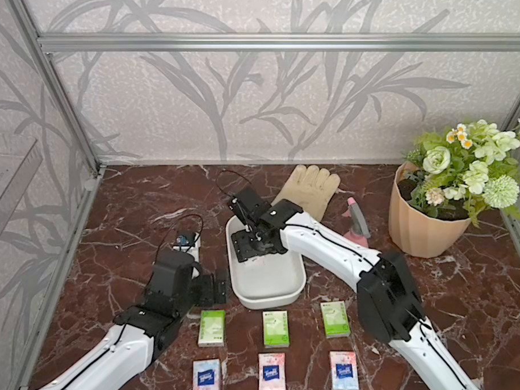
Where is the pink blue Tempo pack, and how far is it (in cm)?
(206, 373), 82.4 cm
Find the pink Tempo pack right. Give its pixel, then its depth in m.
(271, 365), 0.835 m
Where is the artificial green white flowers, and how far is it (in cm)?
(441, 176), 83.9 cm
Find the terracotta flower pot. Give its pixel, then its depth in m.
(425, 235), 0.924 m
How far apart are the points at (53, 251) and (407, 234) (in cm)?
87.9
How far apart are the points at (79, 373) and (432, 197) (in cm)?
73.2
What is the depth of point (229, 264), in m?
0.943
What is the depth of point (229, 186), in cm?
117.9
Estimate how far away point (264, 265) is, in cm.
101.1
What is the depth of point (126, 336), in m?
0.580
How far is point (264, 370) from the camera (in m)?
0.829
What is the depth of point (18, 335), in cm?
92.1
